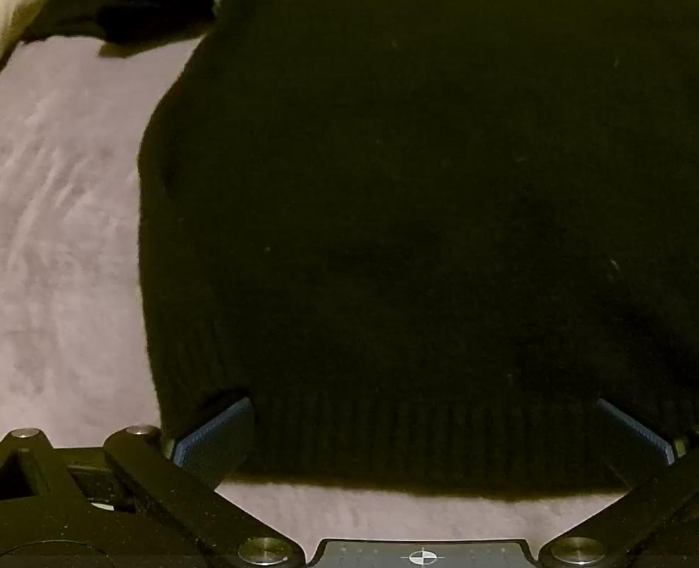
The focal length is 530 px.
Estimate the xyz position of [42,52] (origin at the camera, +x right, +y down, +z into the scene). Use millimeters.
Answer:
(-380, -271, 519)

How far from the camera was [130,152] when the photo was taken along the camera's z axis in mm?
362

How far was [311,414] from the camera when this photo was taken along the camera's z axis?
0.233 m

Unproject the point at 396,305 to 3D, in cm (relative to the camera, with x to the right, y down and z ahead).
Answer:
(2.2, 1.0, 24.5)

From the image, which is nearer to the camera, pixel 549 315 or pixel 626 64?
pixel 549 315

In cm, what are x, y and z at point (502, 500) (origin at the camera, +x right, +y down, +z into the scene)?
(6.2, 9.1, 20.3)

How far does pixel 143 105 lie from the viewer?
39.2 cm

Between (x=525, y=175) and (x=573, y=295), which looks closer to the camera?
(x=573, y=295)

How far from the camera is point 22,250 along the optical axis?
34.8cm

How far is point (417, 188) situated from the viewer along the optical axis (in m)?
0.270

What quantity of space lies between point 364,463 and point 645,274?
152mm

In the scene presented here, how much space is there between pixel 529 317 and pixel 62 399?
0.265m

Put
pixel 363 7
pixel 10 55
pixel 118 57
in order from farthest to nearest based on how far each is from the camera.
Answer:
pixel 10 55 > pixel 118 57 > pixel 363 7

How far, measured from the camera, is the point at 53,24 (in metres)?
0.536

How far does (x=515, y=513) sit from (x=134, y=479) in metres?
0.169

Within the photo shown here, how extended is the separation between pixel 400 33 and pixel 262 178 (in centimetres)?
14.4

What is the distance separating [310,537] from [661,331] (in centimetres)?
17.9

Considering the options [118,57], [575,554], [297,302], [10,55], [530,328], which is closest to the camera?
[575,554]

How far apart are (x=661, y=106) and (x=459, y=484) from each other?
9.34 inches

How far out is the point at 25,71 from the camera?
1.647ft

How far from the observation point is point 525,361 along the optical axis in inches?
8.60

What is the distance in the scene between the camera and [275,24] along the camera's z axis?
1.237 ft

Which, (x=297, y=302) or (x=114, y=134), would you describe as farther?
(x=114, y=134)
